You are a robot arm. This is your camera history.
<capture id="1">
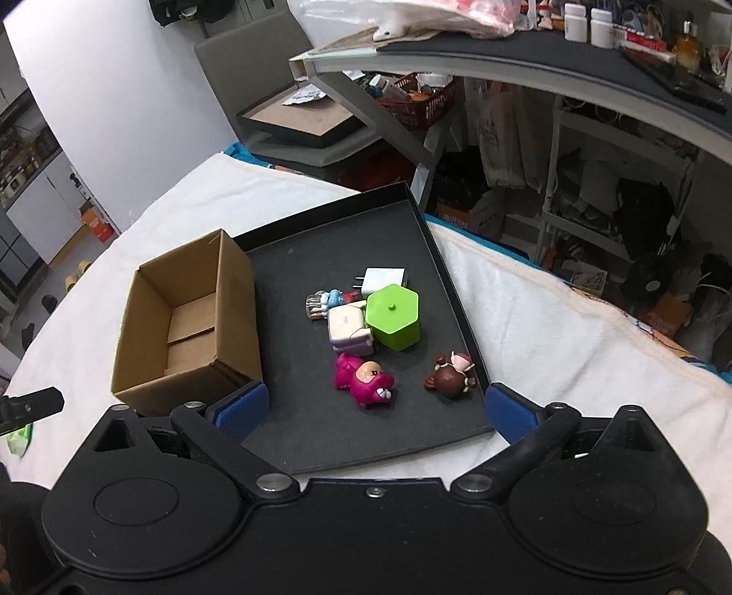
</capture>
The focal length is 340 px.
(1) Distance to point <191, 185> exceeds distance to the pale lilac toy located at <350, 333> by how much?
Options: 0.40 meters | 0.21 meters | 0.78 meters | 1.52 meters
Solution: 0.40 meters
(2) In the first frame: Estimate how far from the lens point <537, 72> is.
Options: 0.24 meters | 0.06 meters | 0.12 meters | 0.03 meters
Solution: 0.24 meters
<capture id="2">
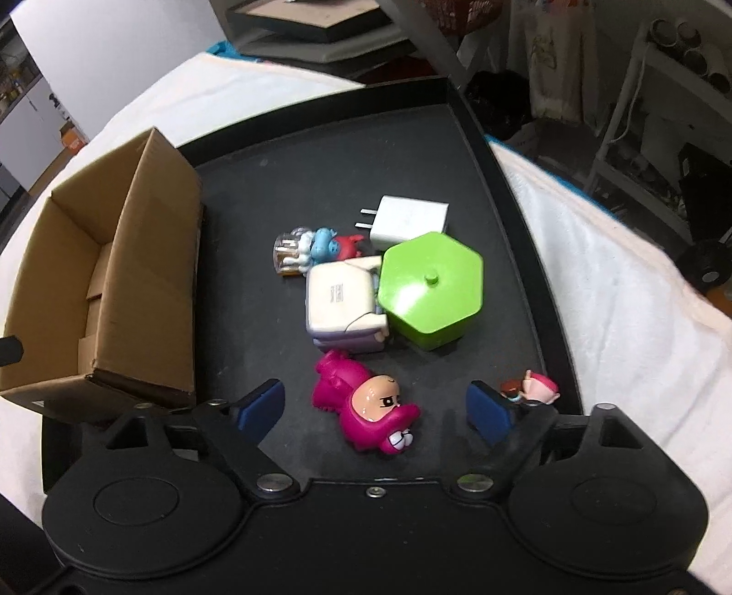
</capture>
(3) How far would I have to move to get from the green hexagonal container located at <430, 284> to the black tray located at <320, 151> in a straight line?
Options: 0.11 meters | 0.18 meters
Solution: 0.18 meters
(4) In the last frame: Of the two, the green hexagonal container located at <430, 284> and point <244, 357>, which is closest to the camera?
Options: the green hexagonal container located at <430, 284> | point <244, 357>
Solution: the green hexagonal container located at <430, 284>
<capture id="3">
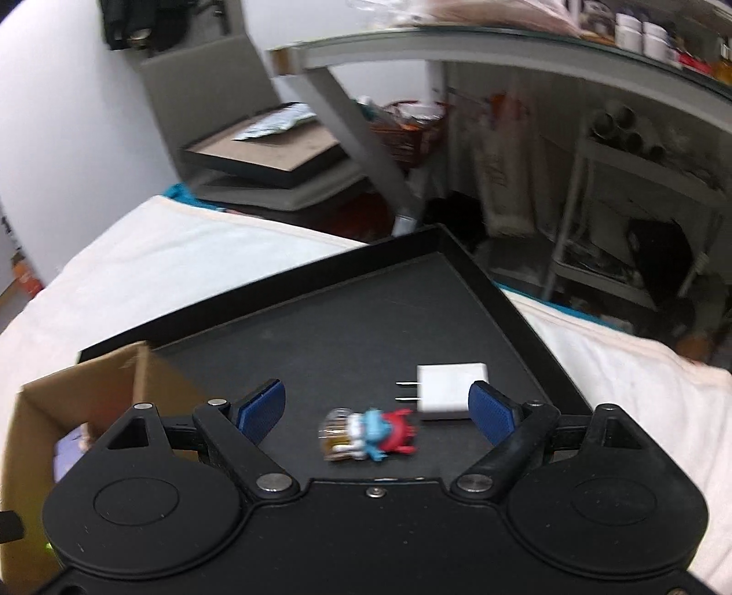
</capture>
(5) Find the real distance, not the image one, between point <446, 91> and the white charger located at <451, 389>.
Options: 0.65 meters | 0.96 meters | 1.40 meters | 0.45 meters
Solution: 0.65 meters
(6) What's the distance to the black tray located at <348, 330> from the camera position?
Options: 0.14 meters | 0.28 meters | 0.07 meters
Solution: 0.28 meters
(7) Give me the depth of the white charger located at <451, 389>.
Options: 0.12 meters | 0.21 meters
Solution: 0.21 meters
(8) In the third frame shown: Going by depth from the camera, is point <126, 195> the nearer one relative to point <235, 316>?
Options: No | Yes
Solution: No
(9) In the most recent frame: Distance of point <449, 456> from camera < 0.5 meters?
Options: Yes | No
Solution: Yes
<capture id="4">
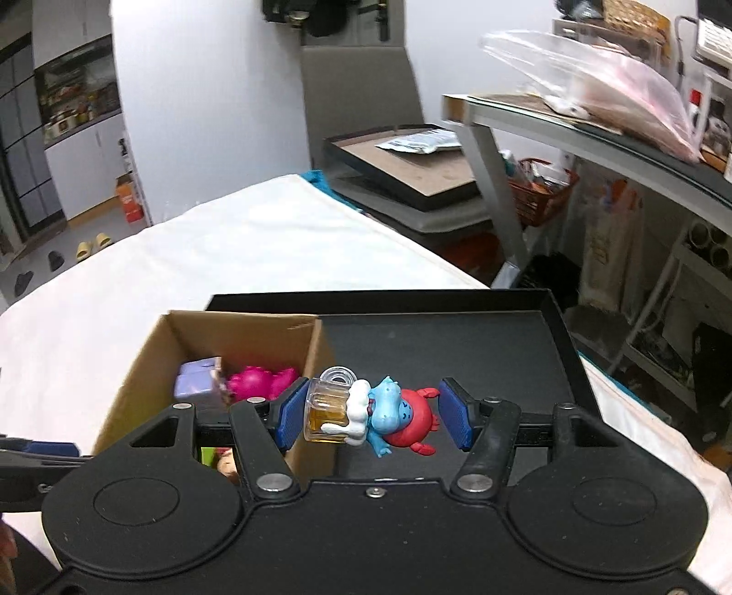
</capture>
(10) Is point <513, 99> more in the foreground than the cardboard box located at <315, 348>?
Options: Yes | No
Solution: No
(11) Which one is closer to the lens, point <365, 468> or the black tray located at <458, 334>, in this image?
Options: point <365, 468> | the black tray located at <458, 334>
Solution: point <365, 468>
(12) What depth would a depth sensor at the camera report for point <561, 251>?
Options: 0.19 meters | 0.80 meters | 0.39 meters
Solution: 0.80 meters
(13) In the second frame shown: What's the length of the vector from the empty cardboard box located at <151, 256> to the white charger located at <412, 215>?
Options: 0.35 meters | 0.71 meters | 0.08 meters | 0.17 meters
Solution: 0.17 meters
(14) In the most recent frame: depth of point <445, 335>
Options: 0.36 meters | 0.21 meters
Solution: 0.36 meters
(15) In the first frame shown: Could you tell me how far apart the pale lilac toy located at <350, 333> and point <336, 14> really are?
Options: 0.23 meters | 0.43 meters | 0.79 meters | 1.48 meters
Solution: 0.43 meters
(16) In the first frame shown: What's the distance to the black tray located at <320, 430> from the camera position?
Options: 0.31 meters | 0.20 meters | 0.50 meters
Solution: 0.31 meters
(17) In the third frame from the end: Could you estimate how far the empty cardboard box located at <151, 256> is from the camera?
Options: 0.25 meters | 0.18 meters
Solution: 0.18 meters
